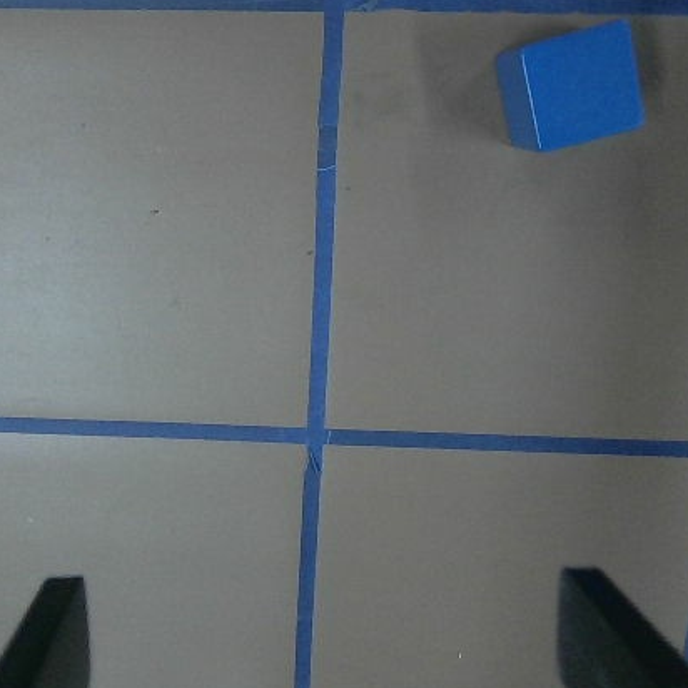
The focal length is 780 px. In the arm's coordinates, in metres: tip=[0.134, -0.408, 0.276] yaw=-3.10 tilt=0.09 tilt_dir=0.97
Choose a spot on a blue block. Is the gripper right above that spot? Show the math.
Blue block: at (570, 86)
Going straight down, the gripper lands at: (309, 321)
Error right in the picture: about 0.120 m
Error up in the picture: about 0.119 m
Picture right, in the arm's axes = (cos(yaw), sin(yaw)) = (cos(-3.10), sin(-3.10)) = (-0.999, -0.042)
Picture up, in the arm's axes = (-sin(yaw), cos(yaw)) = (0.042, -0.999)
Move = error right * picture right + error up * picture up = 0.120 * (-0.999, -0.042) + 0.119 * (0.042, -0.999) = (-0.115, -0.124) m
New position = tip + move = (0.134, -0.408) + (-0.115, -0.124) = (0.019, -0.532) m
Distance to move = sqrt((-0.115)^2 + (-0.124)^2) = 0.169 m
Lined up (within 0.02 m)? 0.169 >= 0.02, so no
